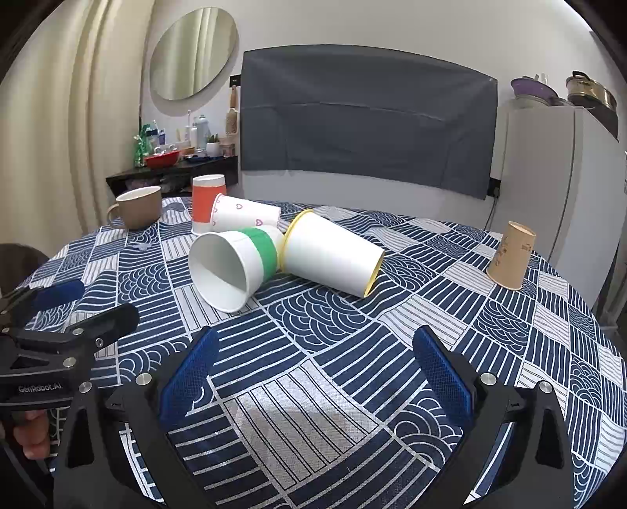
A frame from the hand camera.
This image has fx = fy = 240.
Given the heart-print cup near (243, 215) and the blue-and-white patterned cloth near (430, 313), the farther one from the lens is the heart-print cup.
Checking the tan cup near (511, 255) against the orange cup near (205, 200), the farther from the camera turns out to be the orange cup.
Between the yellow-rimmed white cup near (332, 259) and the beige mug near (137, 208), the one that lies farther from the camera is the beige mug.
